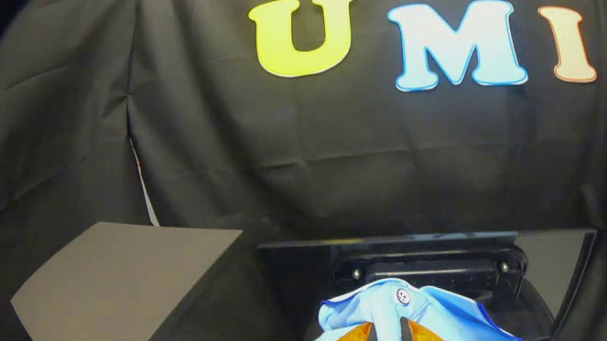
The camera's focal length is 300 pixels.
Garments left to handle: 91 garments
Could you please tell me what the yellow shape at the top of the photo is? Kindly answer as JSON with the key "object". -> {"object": "letter U"}
What's the distance to the point @ (427, 265) from the camera position (centimeters)? Round it. -> 24 centimetres
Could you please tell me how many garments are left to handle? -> 91 garments
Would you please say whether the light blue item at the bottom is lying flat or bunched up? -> Bunched up
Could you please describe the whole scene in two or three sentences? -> Large colourful letters are fixed along the top of a wrinkled black fabric backdrop. Below them are a plain grey panel on the left and a glossy black object towards the right. At the bottom, light blue fabric with a button sits by the orange and black tips of the gripper.
